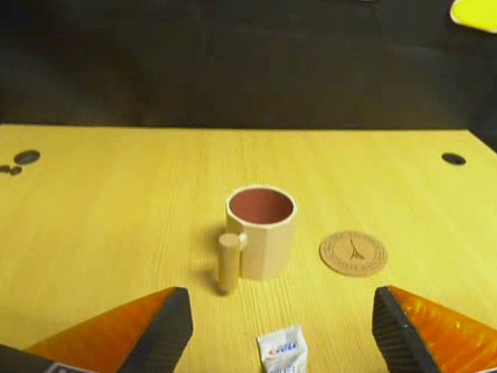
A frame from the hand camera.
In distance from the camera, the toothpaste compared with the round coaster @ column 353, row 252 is closer.
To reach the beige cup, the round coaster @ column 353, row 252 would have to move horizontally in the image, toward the left.
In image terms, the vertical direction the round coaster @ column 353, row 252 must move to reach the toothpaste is down.
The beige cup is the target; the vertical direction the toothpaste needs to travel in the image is up.
